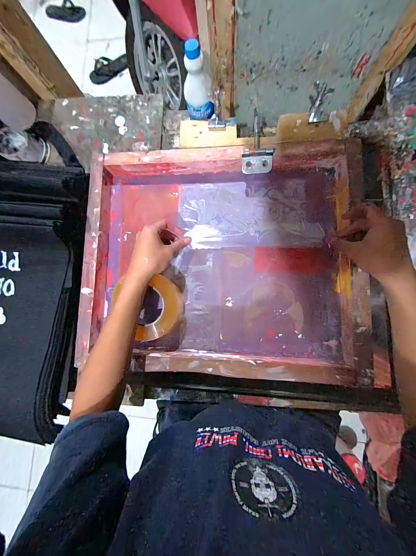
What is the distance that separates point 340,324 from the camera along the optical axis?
0.411m

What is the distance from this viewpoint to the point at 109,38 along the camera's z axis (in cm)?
125.9

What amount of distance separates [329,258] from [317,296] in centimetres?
7.8

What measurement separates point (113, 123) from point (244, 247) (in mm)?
432

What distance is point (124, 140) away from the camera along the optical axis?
0.504 m

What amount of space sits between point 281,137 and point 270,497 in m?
0.542

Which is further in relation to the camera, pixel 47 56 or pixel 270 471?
pixel 47 56

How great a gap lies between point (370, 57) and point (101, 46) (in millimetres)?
1558

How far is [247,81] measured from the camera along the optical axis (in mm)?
486

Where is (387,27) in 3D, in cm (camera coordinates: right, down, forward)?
(32.5, -45.2, 38.4)

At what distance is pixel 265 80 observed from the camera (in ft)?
1.584

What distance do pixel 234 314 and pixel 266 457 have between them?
234 millimetres

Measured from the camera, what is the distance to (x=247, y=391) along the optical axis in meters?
0.431

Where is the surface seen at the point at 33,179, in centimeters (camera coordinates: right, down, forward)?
(-31.4, -17.7, 38.1)

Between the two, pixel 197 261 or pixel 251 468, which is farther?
pixel 197 261

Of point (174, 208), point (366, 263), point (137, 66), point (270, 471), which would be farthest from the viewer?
point (137, 66)

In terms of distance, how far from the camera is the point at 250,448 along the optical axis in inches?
10.44

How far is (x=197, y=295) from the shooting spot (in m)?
0.453

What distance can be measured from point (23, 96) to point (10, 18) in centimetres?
12.5

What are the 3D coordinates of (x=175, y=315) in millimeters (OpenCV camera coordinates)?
(-64, 73, 412)

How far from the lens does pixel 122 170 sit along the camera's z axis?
46.7 cm

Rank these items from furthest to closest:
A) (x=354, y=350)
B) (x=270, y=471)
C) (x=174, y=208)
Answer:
(x=174, y=208) → (x=354, y=350) → (x=270, y=471)

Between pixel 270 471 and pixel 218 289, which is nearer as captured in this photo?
pixel 270 471
